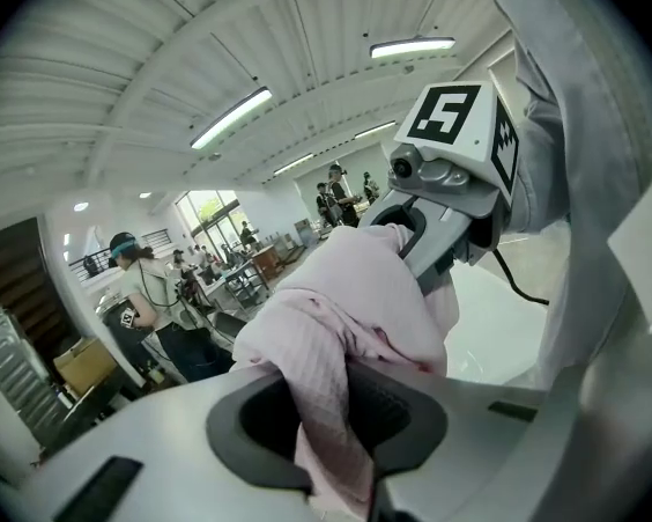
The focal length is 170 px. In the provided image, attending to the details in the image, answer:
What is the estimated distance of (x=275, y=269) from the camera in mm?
4511

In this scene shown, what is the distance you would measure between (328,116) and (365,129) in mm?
1328

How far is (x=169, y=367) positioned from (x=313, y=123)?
188.25 inches

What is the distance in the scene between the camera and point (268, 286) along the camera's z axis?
3.92m

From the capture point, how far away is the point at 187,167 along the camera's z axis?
244.7 centimetres

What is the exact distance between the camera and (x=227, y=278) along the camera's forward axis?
110.91 inches

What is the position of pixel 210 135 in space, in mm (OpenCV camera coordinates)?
(-1394, -1568, 1676)

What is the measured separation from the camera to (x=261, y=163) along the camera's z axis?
4.23 meters

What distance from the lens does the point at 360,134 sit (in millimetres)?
4115

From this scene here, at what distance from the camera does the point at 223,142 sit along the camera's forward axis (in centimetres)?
244.4

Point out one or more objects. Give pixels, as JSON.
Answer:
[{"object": "cloth", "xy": [356, 302]}, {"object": "smooth white bathtub", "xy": [495, 320]}]

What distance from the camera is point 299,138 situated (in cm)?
374.7

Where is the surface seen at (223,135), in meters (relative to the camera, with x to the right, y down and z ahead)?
(-1.619, -2.043, 2.259)

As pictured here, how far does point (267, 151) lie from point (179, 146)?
217.1 centimetres

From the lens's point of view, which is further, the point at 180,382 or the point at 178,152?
the point at 178,152

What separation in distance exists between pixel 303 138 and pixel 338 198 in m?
2.51
